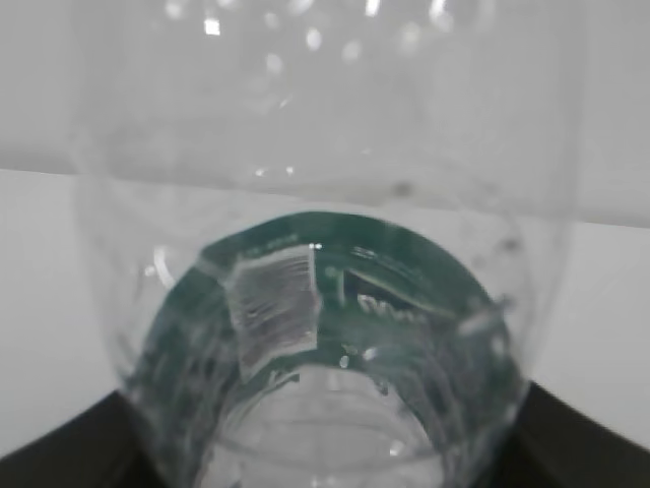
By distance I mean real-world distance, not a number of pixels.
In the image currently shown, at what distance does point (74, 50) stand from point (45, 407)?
0.245m

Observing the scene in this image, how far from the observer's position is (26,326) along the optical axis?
26.0 centimetres

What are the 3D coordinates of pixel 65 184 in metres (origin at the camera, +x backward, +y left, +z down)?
(-0.376, 0.196, -0.031)

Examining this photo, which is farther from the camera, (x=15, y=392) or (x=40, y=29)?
(x=40, y=29)

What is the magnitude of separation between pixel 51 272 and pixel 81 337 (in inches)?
2.42

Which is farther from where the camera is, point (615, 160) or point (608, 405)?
point (615, 160)

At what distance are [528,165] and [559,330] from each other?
0.128m

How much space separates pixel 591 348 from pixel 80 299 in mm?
272

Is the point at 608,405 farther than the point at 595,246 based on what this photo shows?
No

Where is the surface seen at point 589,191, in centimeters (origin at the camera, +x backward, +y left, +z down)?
(-36.3, -19.0, -2.4)

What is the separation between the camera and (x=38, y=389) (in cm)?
22.9

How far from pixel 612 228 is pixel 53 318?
35.1 cm

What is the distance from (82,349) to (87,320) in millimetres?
20

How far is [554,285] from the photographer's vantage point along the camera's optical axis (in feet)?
0.968

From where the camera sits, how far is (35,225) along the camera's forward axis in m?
0.333

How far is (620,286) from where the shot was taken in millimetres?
294

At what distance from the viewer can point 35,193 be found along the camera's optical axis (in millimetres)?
365

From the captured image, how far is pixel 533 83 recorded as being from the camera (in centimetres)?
32.4

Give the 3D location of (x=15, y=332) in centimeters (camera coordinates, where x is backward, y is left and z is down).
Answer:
(-25.6, 15.9, 5.5)

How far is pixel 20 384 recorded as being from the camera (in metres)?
0.231

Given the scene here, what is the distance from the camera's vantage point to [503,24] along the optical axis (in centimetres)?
31.1
